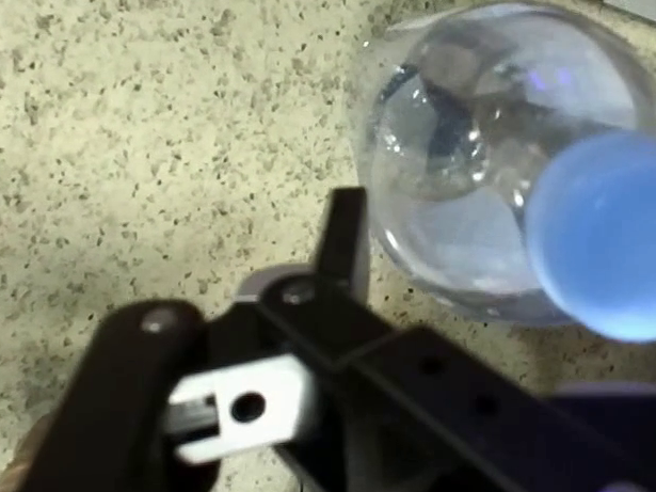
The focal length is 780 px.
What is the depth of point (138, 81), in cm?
34.4
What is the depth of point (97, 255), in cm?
35.1
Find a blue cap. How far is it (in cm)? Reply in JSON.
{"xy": [630, 224], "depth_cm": 12.1}
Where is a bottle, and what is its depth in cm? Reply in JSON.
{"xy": [549, 213], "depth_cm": 12.6}
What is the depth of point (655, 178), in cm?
12.1
